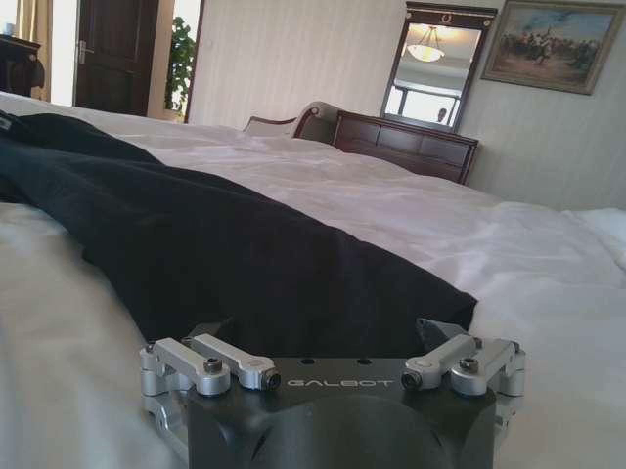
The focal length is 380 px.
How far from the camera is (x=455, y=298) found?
0.836ft

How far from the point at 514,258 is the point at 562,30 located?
10.798 feet

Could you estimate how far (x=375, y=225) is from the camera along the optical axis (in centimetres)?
51.9

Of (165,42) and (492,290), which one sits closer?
(492,290)

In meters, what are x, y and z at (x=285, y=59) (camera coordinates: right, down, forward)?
(-0.240, -1.833, 3.884)

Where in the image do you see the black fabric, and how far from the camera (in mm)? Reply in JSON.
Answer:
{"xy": [225, 254], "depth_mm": 268}

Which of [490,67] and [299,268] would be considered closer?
[299,268]

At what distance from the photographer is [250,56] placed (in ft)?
13.295

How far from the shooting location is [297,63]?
3829mm

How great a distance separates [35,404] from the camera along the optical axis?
155 mm

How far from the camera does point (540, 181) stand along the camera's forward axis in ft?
10.041

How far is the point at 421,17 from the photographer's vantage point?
10.533 feet

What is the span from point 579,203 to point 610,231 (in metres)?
2.421

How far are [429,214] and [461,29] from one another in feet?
10.355

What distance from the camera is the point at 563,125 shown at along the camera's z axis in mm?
2927

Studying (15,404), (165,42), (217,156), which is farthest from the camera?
(165,42)

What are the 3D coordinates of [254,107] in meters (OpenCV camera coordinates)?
(-0.583, -1.417, 4.137)

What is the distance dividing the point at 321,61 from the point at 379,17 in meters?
0.647
